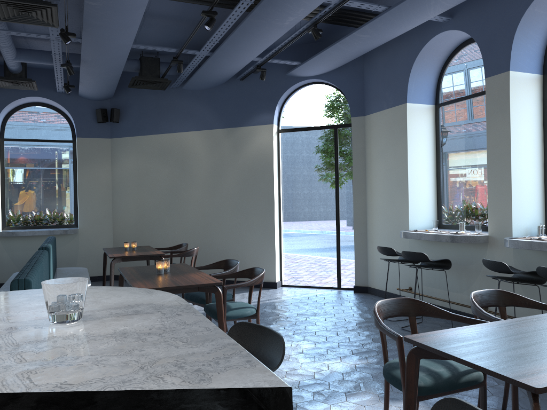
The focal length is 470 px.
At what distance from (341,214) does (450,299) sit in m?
2.38

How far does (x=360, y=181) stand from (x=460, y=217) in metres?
1.62

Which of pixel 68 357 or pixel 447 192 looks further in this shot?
pixel 447 192

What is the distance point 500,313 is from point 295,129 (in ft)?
17.0

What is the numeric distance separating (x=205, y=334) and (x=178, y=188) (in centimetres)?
754

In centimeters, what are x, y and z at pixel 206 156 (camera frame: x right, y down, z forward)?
(-115, -84, 818)

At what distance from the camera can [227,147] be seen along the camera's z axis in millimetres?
8036

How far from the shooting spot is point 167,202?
849cm

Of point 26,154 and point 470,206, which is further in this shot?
point 26,154

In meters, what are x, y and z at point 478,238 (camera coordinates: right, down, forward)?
(2.18, 0.36, 5.05)

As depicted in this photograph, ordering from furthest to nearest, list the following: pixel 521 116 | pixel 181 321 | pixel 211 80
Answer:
1. pixel 211 80
2. pixel 521 116
3. pixel 181 321

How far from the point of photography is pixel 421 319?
5520mm

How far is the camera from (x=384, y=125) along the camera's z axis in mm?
6716

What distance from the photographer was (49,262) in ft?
17.6

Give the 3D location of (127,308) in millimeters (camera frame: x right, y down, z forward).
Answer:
(-409, 292, 1329)

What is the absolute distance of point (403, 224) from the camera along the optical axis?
6.37m

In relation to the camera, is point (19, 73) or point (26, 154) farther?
point (26, 154)

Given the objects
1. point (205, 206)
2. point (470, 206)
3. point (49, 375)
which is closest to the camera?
point (49, 375)

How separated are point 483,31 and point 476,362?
4.33 meters

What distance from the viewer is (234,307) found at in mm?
4148

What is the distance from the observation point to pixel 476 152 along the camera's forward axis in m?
5.84

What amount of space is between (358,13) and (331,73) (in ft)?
4.29

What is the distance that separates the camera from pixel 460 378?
2458 mm
